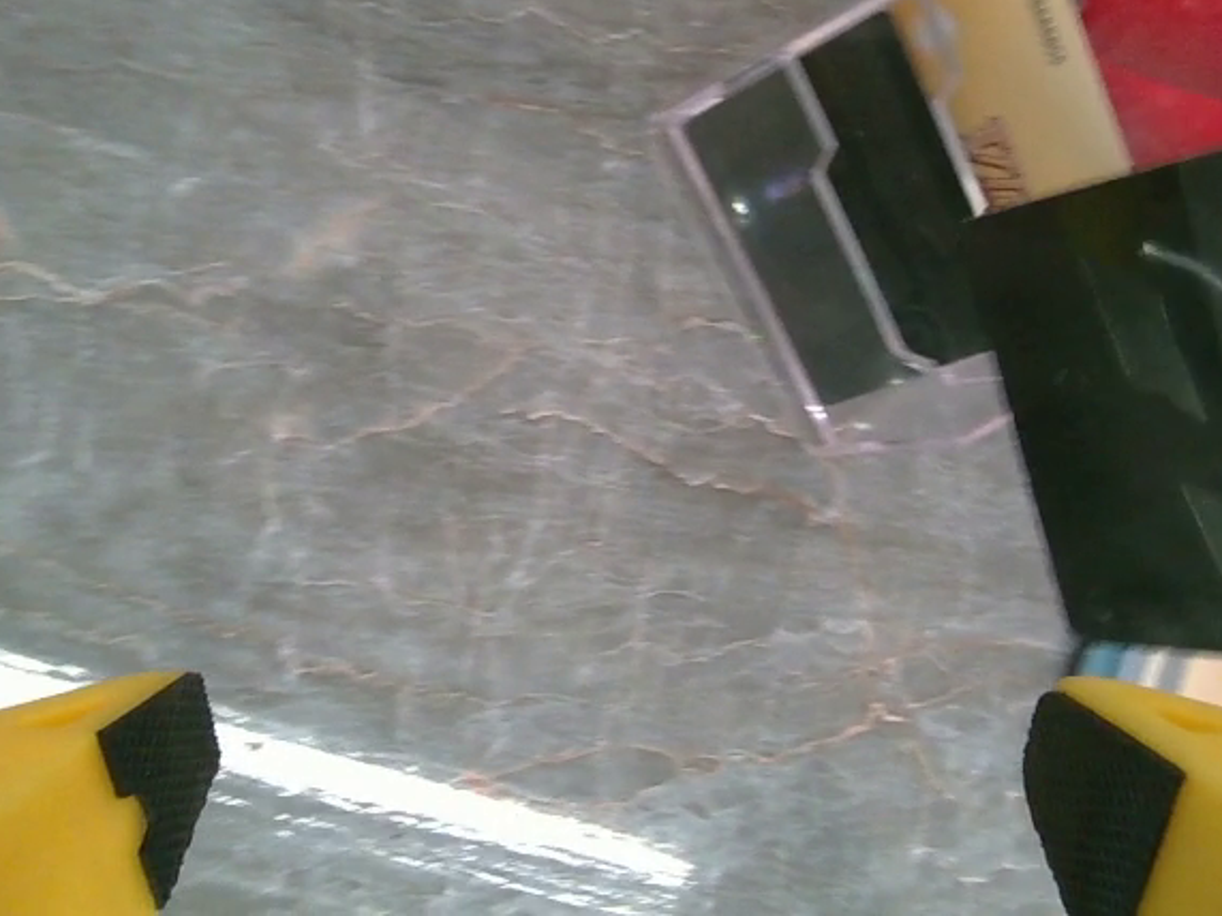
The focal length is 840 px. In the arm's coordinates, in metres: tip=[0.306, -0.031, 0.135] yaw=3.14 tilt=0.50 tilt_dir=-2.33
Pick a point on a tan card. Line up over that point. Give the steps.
Tan card: pixel (994, 37)
Going straight down, the gripper lands at: (450, 501)
Gap right in the picture ≈ 0.122 m
Gap up in the picture ≈ 0.108 m
Picture right, in the arm's axes = (cos(yaw), sin(yaw)) = (cos(3.14), sin(3.14)) = (-1.000, 0.002)
Picture up, in the arm's axes = (-sin(yaw), cos(yaw)) = (-0.002, -1.000)
Move = gap right × picture right + gap up × picture up = 0.122 × (-1.000, 0.002) + 0.108 × (-0.002, -1.000) = (-0.122, -0.108) m
Goal = tip + move = (0.306, -0.031) + (-0.122, -0.108) = (0.184, -0.139) m
Distance to move = √((-0.122)² + (-0.108)²) = 0.163 m
Lined up before moving (within 0.02 m)? 0.163 ≥ 0.02, so no
